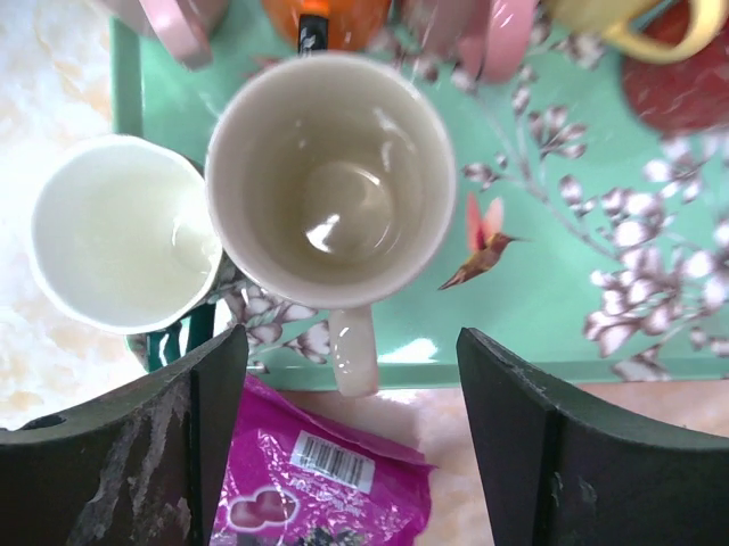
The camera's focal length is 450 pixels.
Since the purple packet won't move, the tray seen at column 611, row 295 must go to the left in the image to meet it.
Which way the tray seen at column 611, row 295 moves to reach the mug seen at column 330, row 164, left or right in the image: left.
In this shot, the vertical image direction of the tray seen at column 611, row 295 with respect to the mug is down.
the on-screen vertical direction for getting the tray seen at column 611, row 295 to the purple packet is down
